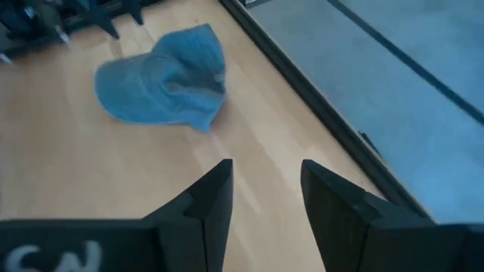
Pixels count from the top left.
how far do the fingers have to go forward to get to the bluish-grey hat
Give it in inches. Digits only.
10.2
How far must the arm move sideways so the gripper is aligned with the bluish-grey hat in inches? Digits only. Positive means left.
5.0
